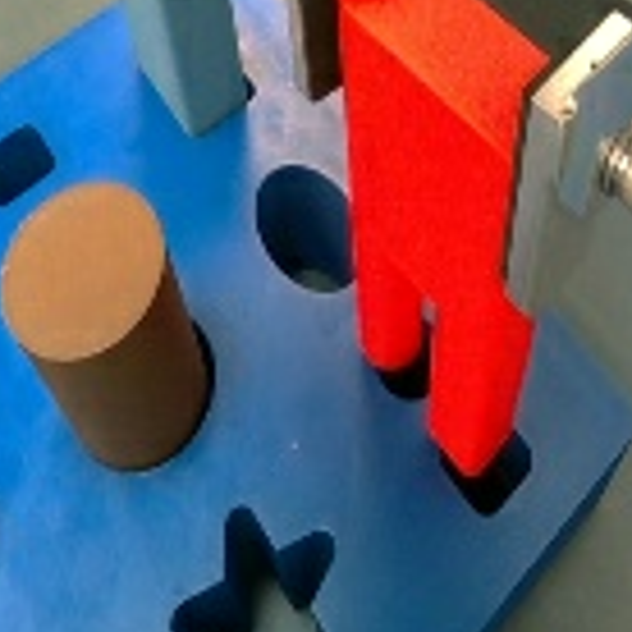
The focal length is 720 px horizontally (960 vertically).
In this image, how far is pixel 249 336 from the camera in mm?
231

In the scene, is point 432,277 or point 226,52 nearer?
point 432,277

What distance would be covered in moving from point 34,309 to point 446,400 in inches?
4.08

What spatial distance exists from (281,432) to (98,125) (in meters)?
0.12

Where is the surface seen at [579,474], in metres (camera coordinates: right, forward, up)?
(0.078, 0.204, -0.035)

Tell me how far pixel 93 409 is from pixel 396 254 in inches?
3.29

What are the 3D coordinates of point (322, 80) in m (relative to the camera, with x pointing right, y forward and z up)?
(0.002, 0.160, 0.040)

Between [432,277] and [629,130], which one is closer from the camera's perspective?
[629,130]

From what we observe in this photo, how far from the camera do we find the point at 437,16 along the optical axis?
5.30 inches

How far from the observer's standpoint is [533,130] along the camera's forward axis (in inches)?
4.08

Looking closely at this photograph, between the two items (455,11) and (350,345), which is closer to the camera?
(455,11)

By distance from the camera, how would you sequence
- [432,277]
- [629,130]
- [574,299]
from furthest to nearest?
[574,299]
[432,277]
[629,130]

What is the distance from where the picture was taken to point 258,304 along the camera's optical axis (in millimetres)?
235

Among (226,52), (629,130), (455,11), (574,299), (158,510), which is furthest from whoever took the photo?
(574,299)

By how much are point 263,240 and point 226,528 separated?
0.292ft

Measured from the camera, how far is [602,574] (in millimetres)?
240

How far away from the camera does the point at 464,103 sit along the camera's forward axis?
0.12 m

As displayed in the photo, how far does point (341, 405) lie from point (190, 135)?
0.326 ft

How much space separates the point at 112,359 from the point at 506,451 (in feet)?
0.40

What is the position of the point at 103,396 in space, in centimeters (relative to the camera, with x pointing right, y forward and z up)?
(-5.3, 18.7, -1.5)

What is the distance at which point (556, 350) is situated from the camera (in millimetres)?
220

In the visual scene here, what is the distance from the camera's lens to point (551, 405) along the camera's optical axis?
0.699ft

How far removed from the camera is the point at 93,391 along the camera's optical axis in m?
0.18
